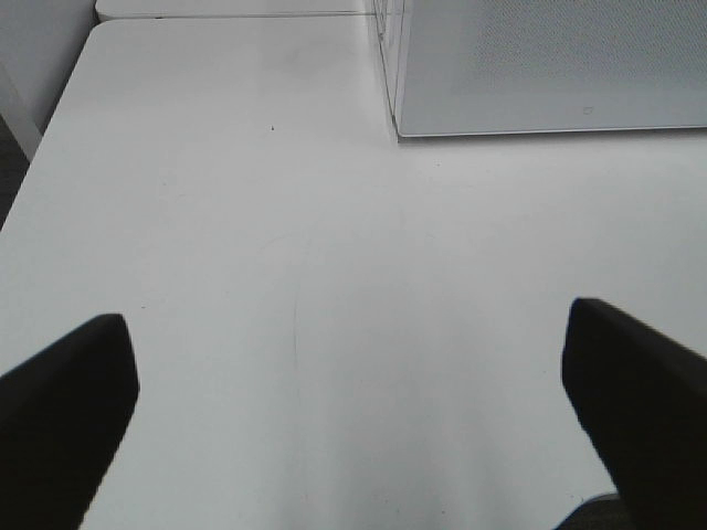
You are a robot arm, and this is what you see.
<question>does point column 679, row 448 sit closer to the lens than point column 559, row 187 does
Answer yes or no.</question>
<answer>Yes</answer>
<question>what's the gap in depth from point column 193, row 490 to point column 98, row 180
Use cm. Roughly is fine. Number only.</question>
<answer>17</answer>
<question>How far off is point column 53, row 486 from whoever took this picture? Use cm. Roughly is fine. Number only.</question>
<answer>9</answer>
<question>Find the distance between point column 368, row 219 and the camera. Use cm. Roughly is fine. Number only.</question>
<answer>48</answer>
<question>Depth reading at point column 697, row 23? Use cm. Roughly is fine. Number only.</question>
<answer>45</answer>
